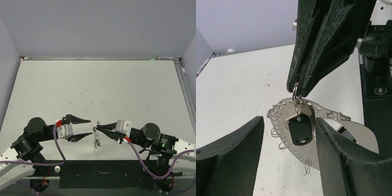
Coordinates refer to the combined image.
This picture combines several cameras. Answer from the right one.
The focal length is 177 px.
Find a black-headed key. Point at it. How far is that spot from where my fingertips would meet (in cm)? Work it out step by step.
Where the fingertips would meet: pixel (289, 120), depth ≈ 14.9 cm
Black-headed key: pixel (300, 130), depth ≈ 15.7 cm
Ahead = object depth − fingertip depth = 15.7 − 14.9 = 0.8 cm
Right of the fingertips ≈ 1.0 cm
Down from the fingertips ≈ 0.9 cm
Distance = √(ahead² + right² + down²) = √(0.8² + 1.0² + 0.9²) = 1.6 cm
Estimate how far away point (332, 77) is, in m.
0.56
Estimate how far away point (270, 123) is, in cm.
50.9
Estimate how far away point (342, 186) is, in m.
0.07
